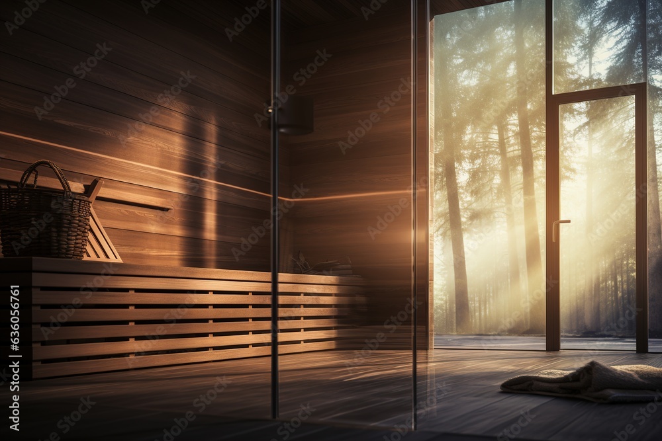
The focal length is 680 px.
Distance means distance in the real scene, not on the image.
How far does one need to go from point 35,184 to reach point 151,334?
746 mm

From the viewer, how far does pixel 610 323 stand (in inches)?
160

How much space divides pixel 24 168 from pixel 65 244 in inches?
20.5

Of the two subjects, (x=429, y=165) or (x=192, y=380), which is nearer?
(x=192, y=380)

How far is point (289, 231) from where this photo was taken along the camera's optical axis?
5.13ft

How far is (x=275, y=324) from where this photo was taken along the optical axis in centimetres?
162

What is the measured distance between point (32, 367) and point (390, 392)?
1377 mm

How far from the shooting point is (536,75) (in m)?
4.47

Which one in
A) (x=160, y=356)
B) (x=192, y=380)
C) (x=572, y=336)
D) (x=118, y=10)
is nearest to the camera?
(x=192, y=380)

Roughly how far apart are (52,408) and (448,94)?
3.65 m

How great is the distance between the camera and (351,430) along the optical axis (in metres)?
1.37

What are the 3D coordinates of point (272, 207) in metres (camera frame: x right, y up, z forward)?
(-0.14, 0.03, 1.62)

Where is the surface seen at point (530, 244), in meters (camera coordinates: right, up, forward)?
(1.29, -0.16, 4.44)

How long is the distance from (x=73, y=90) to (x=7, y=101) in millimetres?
376

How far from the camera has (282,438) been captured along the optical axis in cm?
129

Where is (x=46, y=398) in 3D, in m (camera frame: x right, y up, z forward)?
(-0.77, -0.48, 1.85)

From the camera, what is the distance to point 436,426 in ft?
4.69

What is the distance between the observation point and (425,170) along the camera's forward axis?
158 inches

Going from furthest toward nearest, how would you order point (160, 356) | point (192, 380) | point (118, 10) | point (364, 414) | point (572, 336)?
point (572, 336) → point (118, 10) → point (160, 356) → point (192, 380) → point (364, 414)

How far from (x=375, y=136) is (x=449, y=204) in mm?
3145

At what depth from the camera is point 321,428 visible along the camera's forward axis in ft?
4.59

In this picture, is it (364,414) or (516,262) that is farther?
(516,262)
